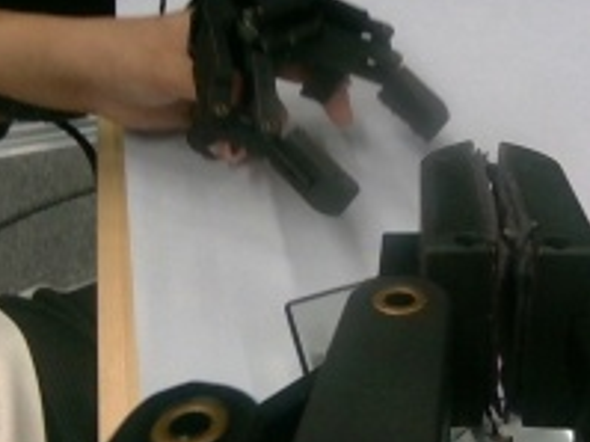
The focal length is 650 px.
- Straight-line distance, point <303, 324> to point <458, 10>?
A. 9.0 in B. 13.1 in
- B
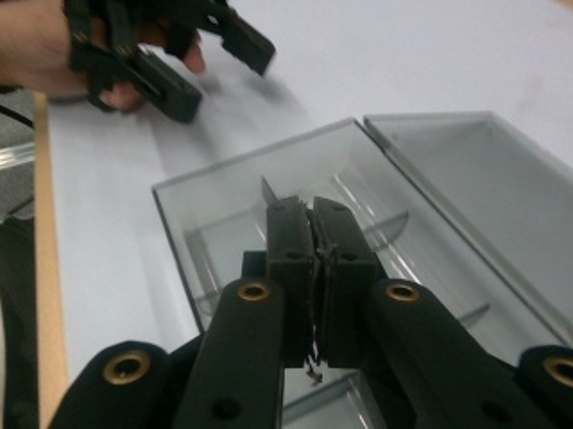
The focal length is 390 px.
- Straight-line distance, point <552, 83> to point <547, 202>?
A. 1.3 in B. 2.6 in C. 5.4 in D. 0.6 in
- C
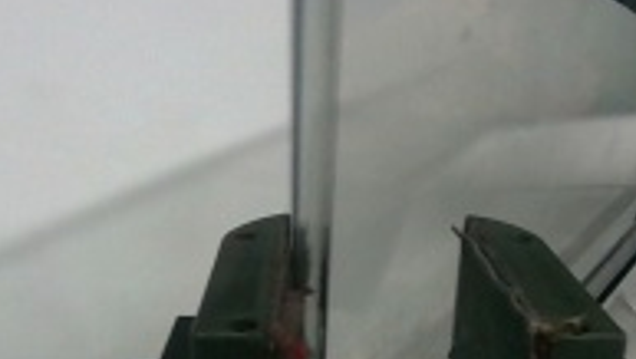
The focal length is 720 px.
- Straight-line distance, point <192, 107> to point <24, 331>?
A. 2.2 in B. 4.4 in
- B
